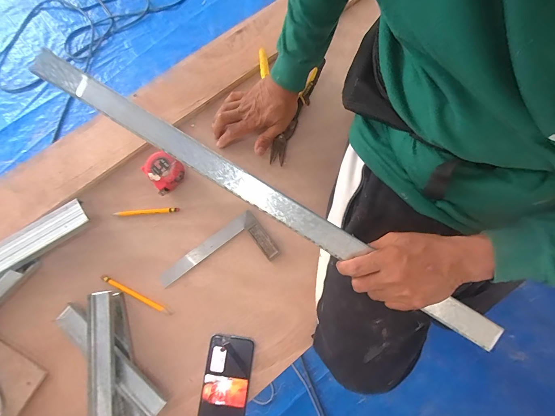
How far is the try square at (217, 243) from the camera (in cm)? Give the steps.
Opposite edges: (164, 286), (257, 219)
Actual size parallel to the image plane ≈ 20.6 cm
Size in pixels = √((257 - 164)² + (286 - 219)²) = 115 px
Focal length ≈ 290 px
Distance = focal length · actual size / size in pixels = 290 · 20.6 / 115 = 51.9 cm
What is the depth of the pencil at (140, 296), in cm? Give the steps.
Opposite edges: (102, 277), (170, 313)
Actual size parallel to the image plane ≈ 13.2 cm
Size in pixels = √((170 - 102)² + (313 - 277)²) = 77 px
Distance = focal length · actual size / size in pixels = 290 · 13.2 / 77 = 49.7 cm
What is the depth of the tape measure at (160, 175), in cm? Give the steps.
Opposite edges: (152, 153), (176, 186)
Actual size parallel to the image plane ≈ 7.6 cm
Size in pixels = √((176 - 152)² + (186 - 153)²) = 41 px
Distance = focal length · actual size / size in pixels = 290 · 7.6 / 41 = 53.8 cm
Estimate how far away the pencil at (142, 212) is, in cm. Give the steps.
Opposite edges: (113, 214), (179, 209)
Actual size parallel to the image plane ≈ 12.2 cm
Size in pixels = √((179 - 113)² + (214 - 209)²) = 66 px
Distance = focal length · actual size / size in pixels = 290 · 12.2 / 66 = 53.6 cm
